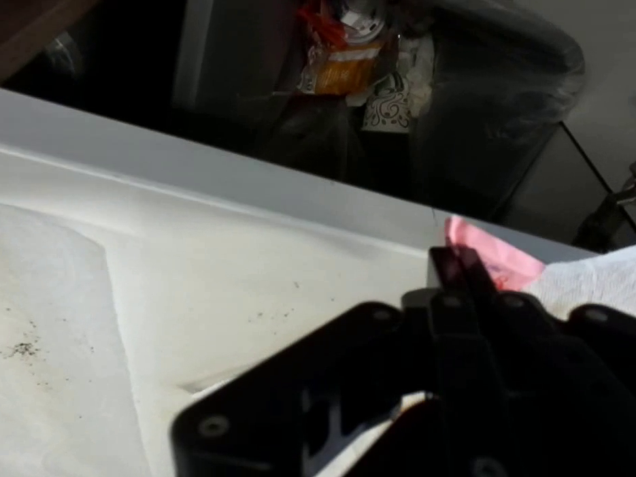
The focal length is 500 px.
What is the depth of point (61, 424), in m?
0.313
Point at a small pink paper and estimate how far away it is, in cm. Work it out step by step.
Location: (504, 257)
Edge pixels: (445, 234), (532, 282)
Size in pixels = sqrt((532 - 445)^2 + (282 - 234)^2) = 99 px
Physical size ≈ 3.6 cm
Distance from the camera = focal length * physical size / size in pixels = 500 * 3.6 / 99 = 18.2 cm
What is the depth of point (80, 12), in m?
0.324
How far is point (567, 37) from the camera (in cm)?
48.9
